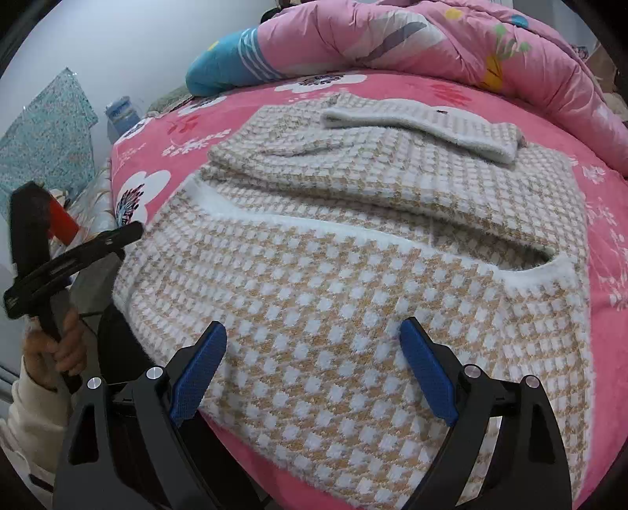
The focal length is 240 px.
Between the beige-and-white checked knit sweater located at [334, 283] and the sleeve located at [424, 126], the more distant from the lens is the sleeve.
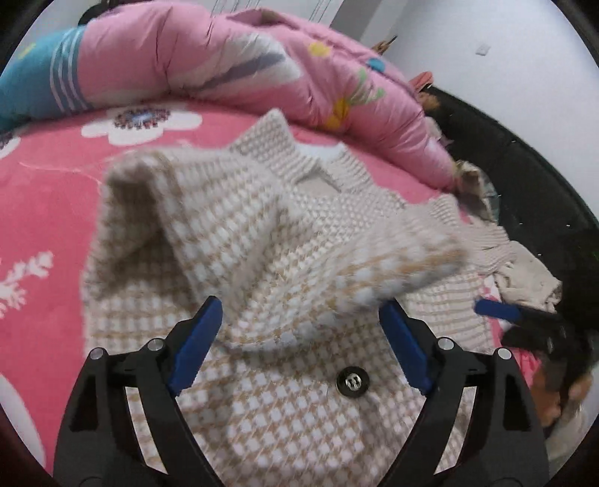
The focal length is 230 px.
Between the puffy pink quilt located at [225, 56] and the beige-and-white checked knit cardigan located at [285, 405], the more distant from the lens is the puffy pink quilt.
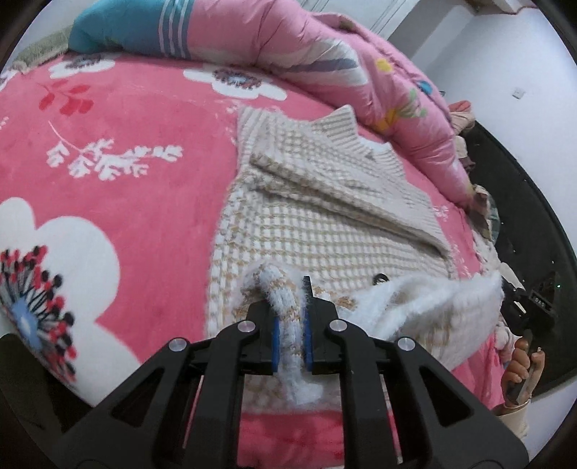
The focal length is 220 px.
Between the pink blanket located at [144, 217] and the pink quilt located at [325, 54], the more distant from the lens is the pink quilt.
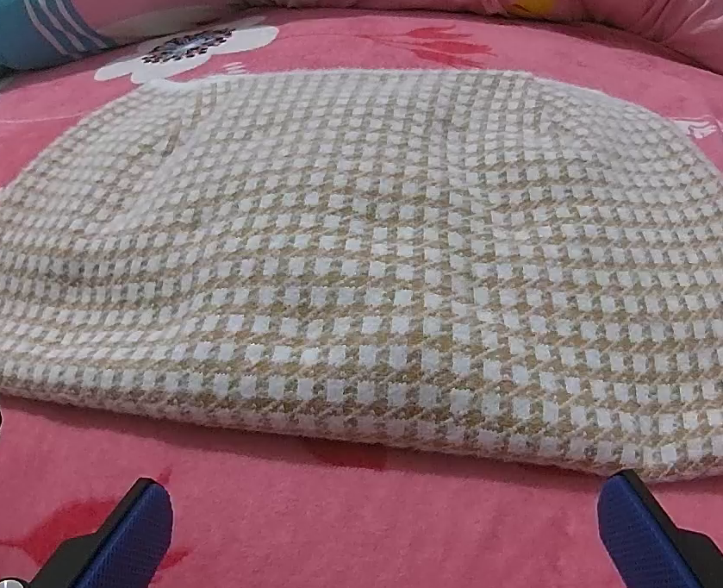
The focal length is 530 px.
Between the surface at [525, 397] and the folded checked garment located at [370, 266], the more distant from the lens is the folded checked garment located at [370, 266].
